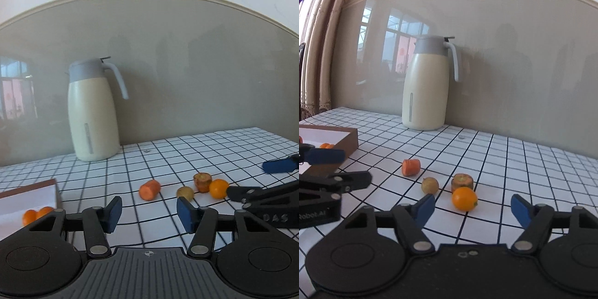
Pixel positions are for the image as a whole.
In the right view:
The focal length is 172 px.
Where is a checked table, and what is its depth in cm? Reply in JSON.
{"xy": [558, 175], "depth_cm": 35.3}
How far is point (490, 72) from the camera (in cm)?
46.9
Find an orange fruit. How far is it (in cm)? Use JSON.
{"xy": [464, 199], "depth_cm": 21.2}
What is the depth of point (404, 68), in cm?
50.7
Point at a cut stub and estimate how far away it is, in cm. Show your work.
Location: (462, 181)
Edges: (451, 183), (473, 181)
Apparent size = √((473 - 451)² + (183 - 181)²) = 22 px
Real size ≈ 3.3 cm
Distance from the camera = focal length × real size / apparent size = 172 × 3.3 / 22 = 25.8 cm
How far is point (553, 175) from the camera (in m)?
0.348
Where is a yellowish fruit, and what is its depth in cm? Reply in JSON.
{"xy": [430, 185], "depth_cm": 23.2}
